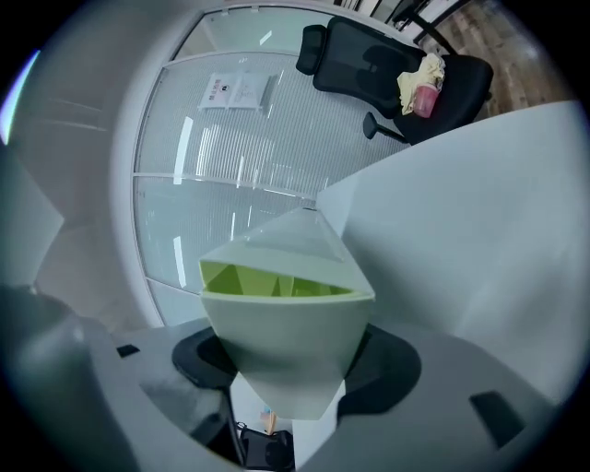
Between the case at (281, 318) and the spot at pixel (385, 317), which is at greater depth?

spot at pixel (385, 317)

